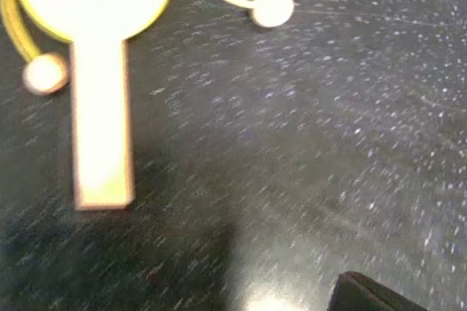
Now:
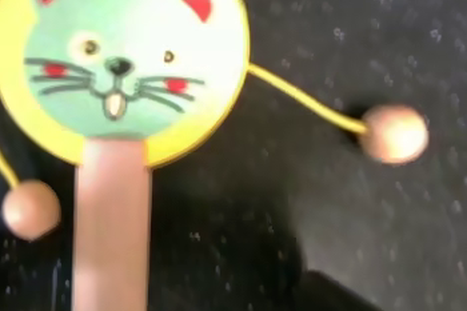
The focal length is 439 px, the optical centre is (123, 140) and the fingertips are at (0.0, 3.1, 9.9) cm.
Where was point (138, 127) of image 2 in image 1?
[111, 9]
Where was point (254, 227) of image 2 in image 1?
[196, 80]
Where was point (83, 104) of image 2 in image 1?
out of view
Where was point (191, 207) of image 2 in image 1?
[153, 72]
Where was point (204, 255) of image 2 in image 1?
[163, 104]
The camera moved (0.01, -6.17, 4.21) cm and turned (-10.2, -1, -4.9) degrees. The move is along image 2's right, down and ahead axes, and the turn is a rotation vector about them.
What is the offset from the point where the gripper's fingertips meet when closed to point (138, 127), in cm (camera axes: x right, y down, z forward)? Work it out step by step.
In image 1: (111, 9)
Lens distortion: small
With the camera's turn undone = (111, 9) rotated by (10.2, 1, 4.9) degrees = (134, -82)
Disparity in y = -82 - 127 = -209 px
Pixels from centre = -82 - 140 = -222 px
Depth = (focal length * move down - pixels from centre * move ahead) / disparity = (439 * (-6.17) - (-222) * 4.21) / (-209) = (-2708.63 - (-934.62)) / (-209) = -1774.01 / (-209) = 8.5 cm
Right of the camera = (x - centre x) * depth / focal length = (138 - 123) * 8.5 / 439 = 0.3 cm
Down from the camera = (y - centre y) * depth / focal length = (127 - 140) * 8.5 / 439 = -0.3 cm
Offset = (right, down, depth) - fingertips = (0.3, -0.3, 8.5) - (0.0, 3.1, 9.9) = (0.3, -3.4, -1.4) cm
Between the fingers? no
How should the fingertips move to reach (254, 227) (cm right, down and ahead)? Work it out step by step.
In image 1: (196, 80)
Lens distortion: small
With the camera's turn undone = (196, 80) rotated by (10.2, 1, 4.9) degrees = (216, 4)
Disparity in y = 4 - 227 = -223 px
Pixels from centre = 4 - 140 = -136 px
Depth = (focal length * move down - pixels from centre * move ahead) / disparity = (439 * (-6.17) - (-136) * 4.21) / (-223) = (-2708.63 - (-572.56)) / (-223) = -2136.07 / (-223) = 9.6 cm
Right of the camera = (x - centre x) * depth / focal length = (254 - 123) * 9.6 / 439 = 2.9 cm
Down from the camera = (y - centre y) * depth / focal length = (227 - 140) * 9.6 / 439 = 1.9 cm
Offset = (right, down, depth) - fingertips = (2.9, 1.9, 9.6) - (0.0, 3.1, 9.9) = (2.9, -1.2, -0.3) cm
Between the fingers? maybe
